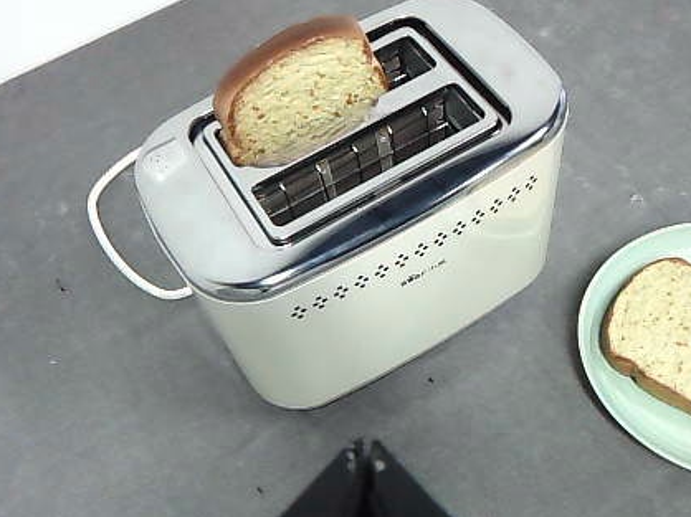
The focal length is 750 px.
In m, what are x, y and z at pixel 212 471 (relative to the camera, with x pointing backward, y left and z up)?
(-0.538, 0.097, -0.155)

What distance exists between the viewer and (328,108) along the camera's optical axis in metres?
0.465

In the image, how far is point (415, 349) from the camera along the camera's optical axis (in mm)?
531

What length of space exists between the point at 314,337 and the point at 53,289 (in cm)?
30.8

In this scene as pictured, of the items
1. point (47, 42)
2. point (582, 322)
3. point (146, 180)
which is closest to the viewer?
point (146, 180)

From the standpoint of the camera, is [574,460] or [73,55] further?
[73,55]

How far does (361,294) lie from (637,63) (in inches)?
16.38

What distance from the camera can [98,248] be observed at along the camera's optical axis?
673 mm

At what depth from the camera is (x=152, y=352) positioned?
604 millimetres

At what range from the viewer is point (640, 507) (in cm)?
47.7

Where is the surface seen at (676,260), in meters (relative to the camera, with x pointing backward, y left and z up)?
(-0.538, -0.239, -0.001)

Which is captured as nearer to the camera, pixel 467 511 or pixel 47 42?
pixel 467 511

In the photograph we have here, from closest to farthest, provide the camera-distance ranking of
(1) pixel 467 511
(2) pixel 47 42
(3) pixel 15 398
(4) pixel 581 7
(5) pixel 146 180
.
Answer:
1. (5) pixel 146 180
2. (1) pixel 467 511
3. (3) pixel 15 398
4. (4) pixel 581 7
5. (2) pixel 47 42

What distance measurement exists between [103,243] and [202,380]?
0.171m

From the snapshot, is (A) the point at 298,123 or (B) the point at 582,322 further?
(B) the point at 582,322

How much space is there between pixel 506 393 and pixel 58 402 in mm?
347

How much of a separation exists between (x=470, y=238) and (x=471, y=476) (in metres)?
0.169

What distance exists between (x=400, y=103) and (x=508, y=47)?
7.6cm

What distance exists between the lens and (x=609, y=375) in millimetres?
523

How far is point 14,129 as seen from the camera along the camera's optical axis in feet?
2.545

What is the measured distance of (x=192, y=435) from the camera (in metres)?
0.557

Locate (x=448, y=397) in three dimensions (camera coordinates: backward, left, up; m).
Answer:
(-0.541, -0.076, -0.102)

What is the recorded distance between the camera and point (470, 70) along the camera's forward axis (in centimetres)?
46.0
